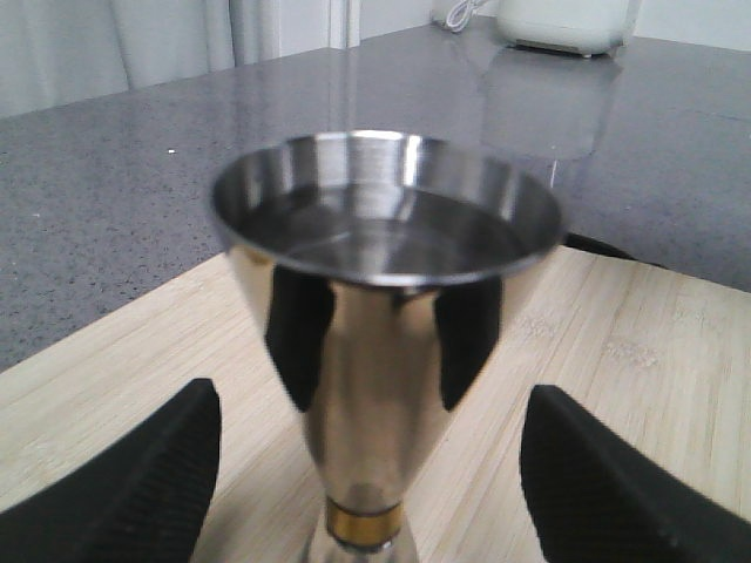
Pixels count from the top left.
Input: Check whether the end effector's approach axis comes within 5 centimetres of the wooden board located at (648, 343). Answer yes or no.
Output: No
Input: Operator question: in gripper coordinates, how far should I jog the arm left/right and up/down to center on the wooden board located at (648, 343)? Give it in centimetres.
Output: 12.0 centimetres right and 5.1 centimetres down.
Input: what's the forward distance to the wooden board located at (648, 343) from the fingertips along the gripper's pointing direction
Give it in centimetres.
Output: 12.4 centimetres forward.
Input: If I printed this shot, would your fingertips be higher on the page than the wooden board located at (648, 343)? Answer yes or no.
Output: No.
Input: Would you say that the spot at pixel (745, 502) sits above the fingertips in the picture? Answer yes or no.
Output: No.
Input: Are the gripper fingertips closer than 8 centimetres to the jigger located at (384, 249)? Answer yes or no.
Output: Yes
